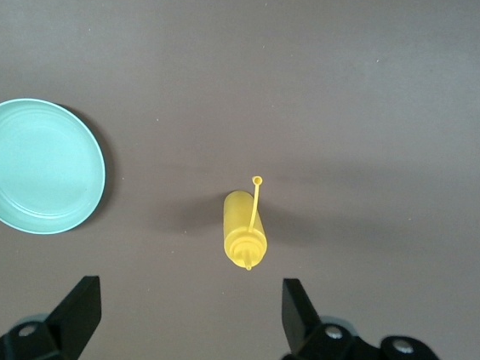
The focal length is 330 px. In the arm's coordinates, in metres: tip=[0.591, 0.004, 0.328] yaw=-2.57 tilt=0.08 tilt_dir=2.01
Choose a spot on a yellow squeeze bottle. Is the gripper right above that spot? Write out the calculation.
Yellow squeeze bottle: pixel (244, 242)
Spot straight below the gripper: (208, 164)
Error right in the image ≈ 0.041 m
Error up in the image ≈ -0.060 m
Image right, in the arm's axes = (cos(yaw), sin(yaw)) = (cos(-2.57), sin(-2.57)) = (-0.841, -0.541)
Image up, in the arm's axes = (-sin(yaw), cos(yaw)) = (0.541, -0.841)
Move = error right × image right + error up × image up = 0.041 × (-0.841, -0.541) + (-0.060) × (0.541, -0.841) = (-0.067, 0.028) m
Target = tip + move = (0.591, 0.004) + (-0.067, 0.028) = (0.524, 0.032) m
Distance to move = √((-0.067)² + 0.028²) = 0.073 m
Lined up (within 0.02 m)? 0.073 ≥ 0.02, so no
